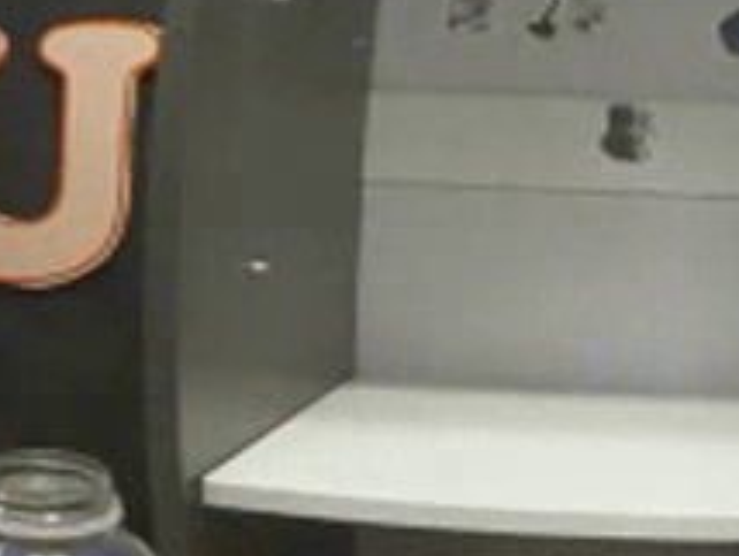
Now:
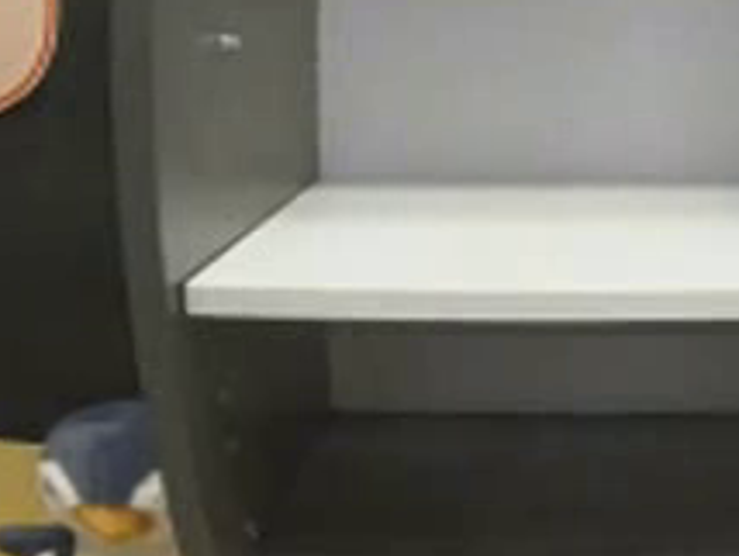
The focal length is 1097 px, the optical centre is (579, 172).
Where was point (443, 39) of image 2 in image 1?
[475, 254]
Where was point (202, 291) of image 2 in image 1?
[219, 485]
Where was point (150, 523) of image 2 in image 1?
out of view
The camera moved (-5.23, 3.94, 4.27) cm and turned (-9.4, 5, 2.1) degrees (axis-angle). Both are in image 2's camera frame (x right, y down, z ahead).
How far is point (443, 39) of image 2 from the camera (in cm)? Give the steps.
Same point in image 1: (475, 254)
Lens distortion: too large to triangulate
Estimated depth ≈ 77.1 cm
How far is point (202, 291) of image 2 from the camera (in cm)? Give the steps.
Same point in image 1: (219, 485)
Lens distortion: too large to triangulate
Estimated depth ≈ 47.4 cm
